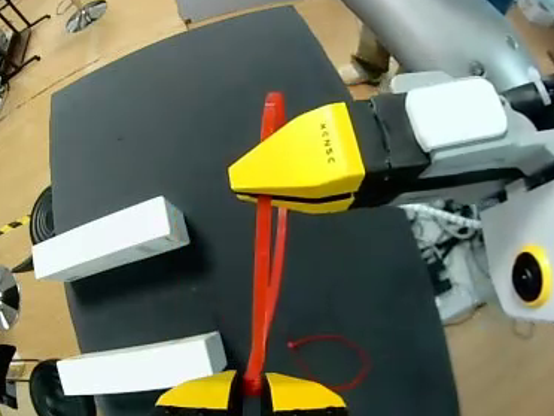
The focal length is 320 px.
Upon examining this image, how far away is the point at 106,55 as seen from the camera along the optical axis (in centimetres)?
166.5

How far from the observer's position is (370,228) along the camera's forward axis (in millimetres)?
558

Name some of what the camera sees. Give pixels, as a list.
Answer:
- red tape [262,264]

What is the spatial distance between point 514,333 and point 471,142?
173.8 cm

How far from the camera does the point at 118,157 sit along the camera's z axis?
1.970 ft

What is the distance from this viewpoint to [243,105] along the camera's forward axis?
0.63 m

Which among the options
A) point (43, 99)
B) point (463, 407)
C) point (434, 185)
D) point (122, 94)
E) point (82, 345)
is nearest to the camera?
point (434, 185)

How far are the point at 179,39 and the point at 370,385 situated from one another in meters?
0.87

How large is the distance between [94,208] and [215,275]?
0.29 meters

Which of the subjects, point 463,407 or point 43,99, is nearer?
point 463,407

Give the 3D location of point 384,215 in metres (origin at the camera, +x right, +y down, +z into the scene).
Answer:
(0.201, 0.011, 0.564)

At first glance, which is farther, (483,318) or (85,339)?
(483,318)

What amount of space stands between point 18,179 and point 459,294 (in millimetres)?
2426

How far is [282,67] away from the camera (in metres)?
0.65

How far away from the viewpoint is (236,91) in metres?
0.64

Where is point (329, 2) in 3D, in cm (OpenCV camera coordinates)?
(36.9, -137.5, 175.8)

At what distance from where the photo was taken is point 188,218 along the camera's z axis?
1.850ft

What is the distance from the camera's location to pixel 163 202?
18.01 inches
